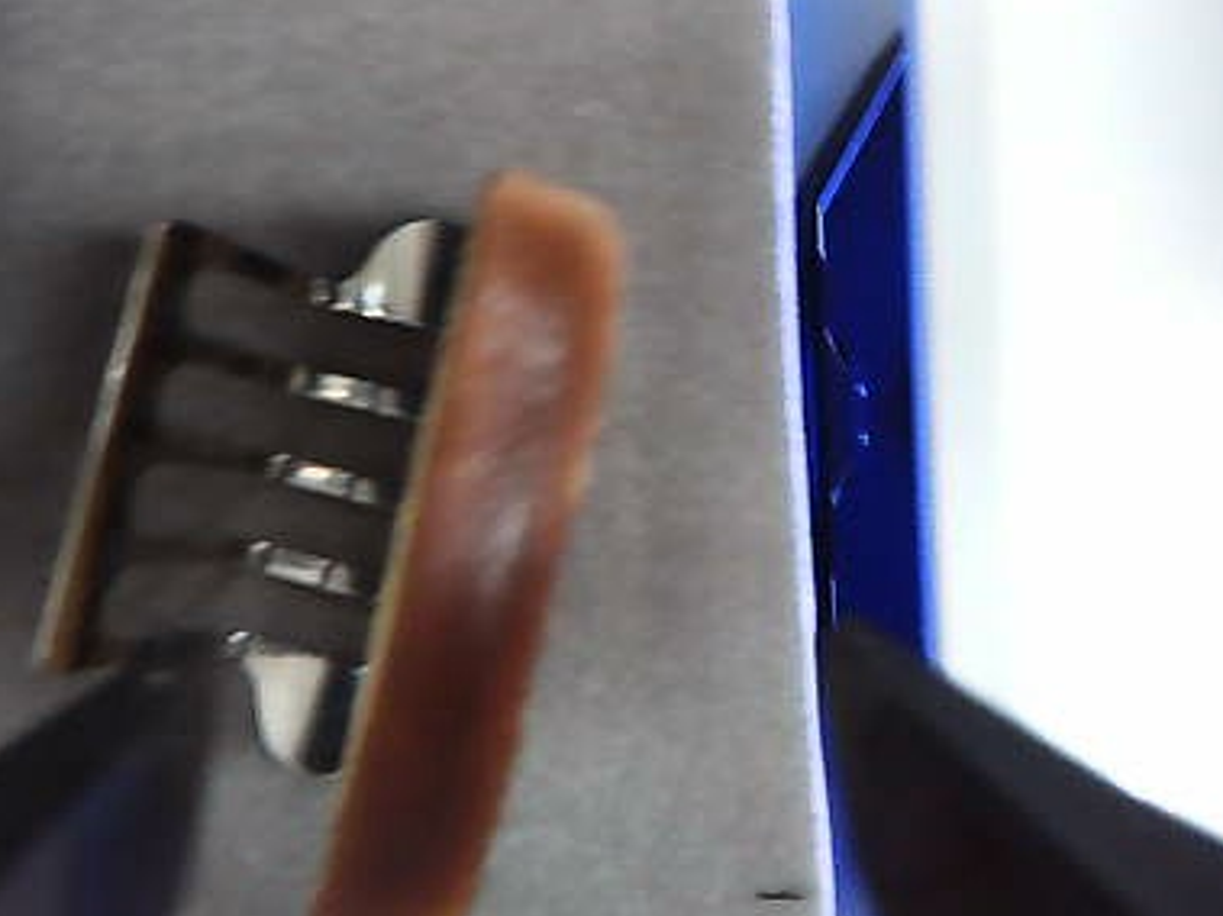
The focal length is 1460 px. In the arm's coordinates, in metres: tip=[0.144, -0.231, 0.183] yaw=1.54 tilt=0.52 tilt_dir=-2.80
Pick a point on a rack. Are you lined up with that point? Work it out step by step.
Rack: at (224, 504)
Spot straight below the gripper: (709, 625)
Offset right in the picture ≈ -0.101 m
Offset up in the picture ≈ 0.026 m
Picture right, in the arm's axes = (cos(yaw), sin(yaw)) = (cos(1.54), sin(1.54)) = (0.031, 1.000)
Picture up, in the arm's axes = (-sin(yaw), cos(yaw)) = (-1.000, 0.031)
Move = offset right × picture right + offset up × picture up = -0.101 × (0.031, 1.000) + 0.026 × (-1.000, 0.031) = (-0.029, -0.100) m
Goal = tip + move = (0.144, -0.231) + (-0.029, -0.100) = (0.115, -0.331) m
Length of the move = √((-0.029)² + (-0.100)²) = 0.104 m
Lined up (within 0.02 m)? 0.104 ≥ 0.02, so no
